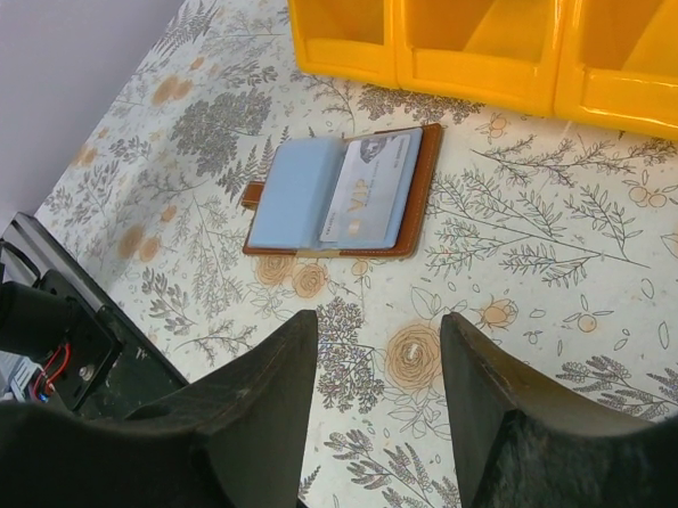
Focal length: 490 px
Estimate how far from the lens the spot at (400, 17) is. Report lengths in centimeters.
The spot at (400, 17) sits about 32.4 centimeters away.
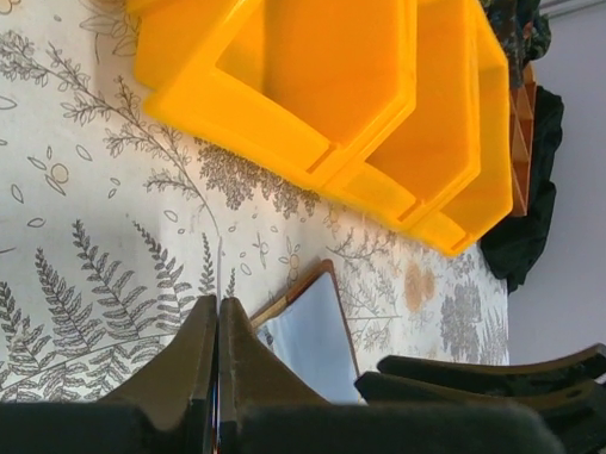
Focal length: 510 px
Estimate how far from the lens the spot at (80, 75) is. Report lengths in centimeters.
The spot at (80, 75) sits about 19.3 centimeters away.
